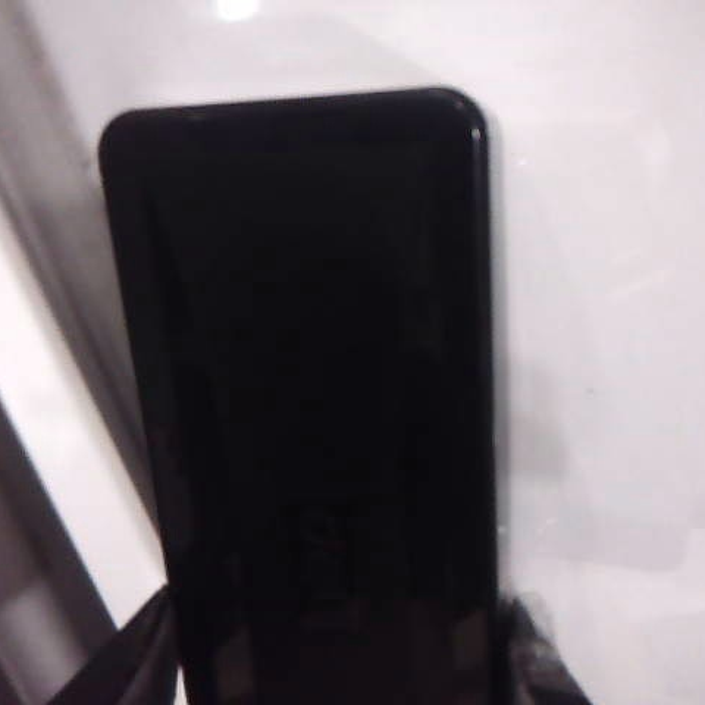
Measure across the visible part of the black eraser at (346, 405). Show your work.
Physical size ≈ 5.2 cm
Opposite edges: (146, 431), (494, 387)
Size in the image = √((494 - 146)² + (431 - 387)²) = 351 px
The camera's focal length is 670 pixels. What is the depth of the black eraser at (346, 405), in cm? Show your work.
Depth = focal length × physical size / size in the image = 670 × 5.2 / 351 = 9.9 cm
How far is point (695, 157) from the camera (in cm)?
9.5
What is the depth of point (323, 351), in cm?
9.8
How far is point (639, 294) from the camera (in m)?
0.102
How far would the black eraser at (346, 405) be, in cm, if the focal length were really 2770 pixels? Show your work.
Depth = focal length × physical size / size in the image = 2770 × 5.2 / 351 = 41.0 cm
